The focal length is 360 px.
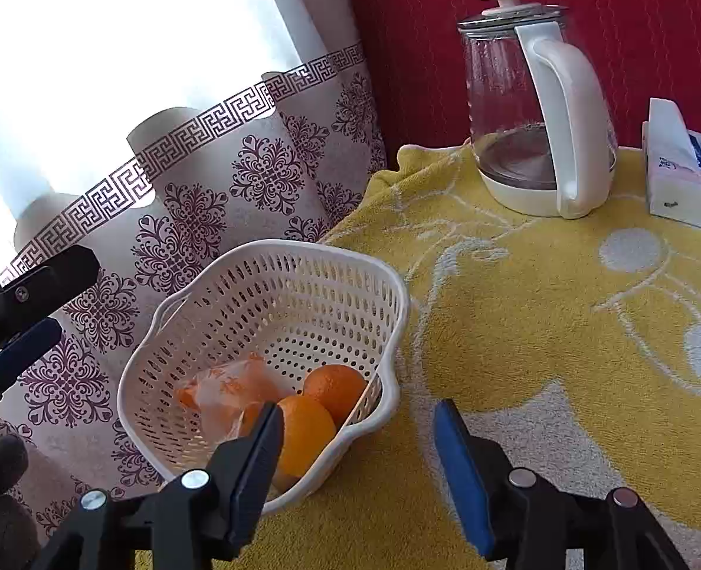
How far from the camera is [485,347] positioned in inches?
8.72

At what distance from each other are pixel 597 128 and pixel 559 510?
22.9 cm

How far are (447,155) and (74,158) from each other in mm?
449

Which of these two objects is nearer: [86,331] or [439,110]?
[86,331]

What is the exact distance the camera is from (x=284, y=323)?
286mm

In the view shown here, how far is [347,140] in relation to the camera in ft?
2.268

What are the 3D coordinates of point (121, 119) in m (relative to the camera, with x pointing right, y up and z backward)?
(-0.328, 0.245, -0.407)

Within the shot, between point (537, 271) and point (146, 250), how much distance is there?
43.0 centimetres

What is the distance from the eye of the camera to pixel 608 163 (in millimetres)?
199

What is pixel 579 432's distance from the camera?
157mm

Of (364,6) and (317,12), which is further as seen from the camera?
(364,6)

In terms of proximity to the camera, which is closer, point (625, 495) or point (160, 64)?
point (625, 495)

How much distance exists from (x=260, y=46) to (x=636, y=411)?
70.9cm

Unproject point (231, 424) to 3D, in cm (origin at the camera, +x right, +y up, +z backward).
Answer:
(-6.8, -7.8, -18.8)

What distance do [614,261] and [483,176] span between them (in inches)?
6.13

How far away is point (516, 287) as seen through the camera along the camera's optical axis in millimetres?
244

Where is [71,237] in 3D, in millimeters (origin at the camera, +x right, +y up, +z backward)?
(-372, 72, -378)

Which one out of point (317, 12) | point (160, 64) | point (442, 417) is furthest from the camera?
point (317, 12)

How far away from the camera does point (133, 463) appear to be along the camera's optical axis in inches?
14.79

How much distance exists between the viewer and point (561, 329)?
20.3 cm

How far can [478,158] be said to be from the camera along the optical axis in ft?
1.058

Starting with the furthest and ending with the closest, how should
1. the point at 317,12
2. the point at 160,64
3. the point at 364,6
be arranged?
the point at 364,6 → the point at 317,12 → the point at 160,64

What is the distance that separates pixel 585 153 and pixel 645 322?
12.0 cm
